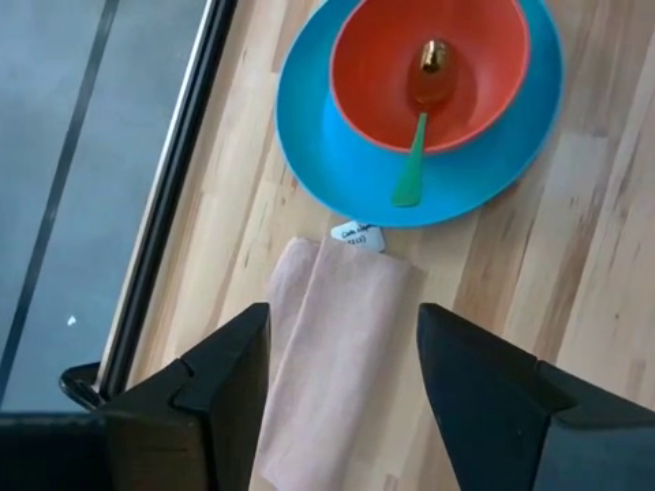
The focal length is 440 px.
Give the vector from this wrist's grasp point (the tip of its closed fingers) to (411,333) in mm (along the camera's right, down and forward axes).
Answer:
(69, 60, 293)

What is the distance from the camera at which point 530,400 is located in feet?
0.207

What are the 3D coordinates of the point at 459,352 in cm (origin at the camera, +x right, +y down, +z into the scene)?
(2.5, 2.0, 8.4)

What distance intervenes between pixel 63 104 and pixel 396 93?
1.957 metres

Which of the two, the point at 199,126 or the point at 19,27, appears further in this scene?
the point at 19,27

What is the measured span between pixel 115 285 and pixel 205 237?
1.373 metres

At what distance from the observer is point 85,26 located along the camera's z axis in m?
1.865

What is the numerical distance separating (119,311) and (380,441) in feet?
1.073

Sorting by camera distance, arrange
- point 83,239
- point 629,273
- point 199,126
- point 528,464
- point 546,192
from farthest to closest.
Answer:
1. point 83,239
2. point 199,126
3. point 546,192
4. point 629,273
5. point 528,464

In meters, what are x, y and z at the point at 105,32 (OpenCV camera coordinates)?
(-0.934, -0.899, 1.818)

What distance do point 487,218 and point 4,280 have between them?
2.195 m

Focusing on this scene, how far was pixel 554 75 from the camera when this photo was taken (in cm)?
35.8

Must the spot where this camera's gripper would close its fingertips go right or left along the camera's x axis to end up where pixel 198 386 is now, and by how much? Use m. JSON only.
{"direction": "left", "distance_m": 0.025}

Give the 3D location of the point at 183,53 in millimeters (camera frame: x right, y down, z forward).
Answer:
(-547, -727, 1654)

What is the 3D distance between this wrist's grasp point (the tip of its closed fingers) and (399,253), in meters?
0.311

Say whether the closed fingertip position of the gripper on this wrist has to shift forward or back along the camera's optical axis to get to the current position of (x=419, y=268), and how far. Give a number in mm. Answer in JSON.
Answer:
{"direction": "forward", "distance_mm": 297}

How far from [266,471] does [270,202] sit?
26.6cm

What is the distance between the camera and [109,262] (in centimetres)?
169.1

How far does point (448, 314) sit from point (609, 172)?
341 millimetres

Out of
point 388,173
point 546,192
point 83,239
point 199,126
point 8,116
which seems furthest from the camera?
point 8,116

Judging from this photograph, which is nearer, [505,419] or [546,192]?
[505,419]

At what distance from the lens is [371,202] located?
0.410 m

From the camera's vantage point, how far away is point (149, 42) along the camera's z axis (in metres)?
1.724

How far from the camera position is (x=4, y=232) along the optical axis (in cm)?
193.0

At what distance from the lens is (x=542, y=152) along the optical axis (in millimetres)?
384

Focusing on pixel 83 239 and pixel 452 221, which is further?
pixel 83 239

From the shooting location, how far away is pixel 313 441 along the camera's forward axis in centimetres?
40.6
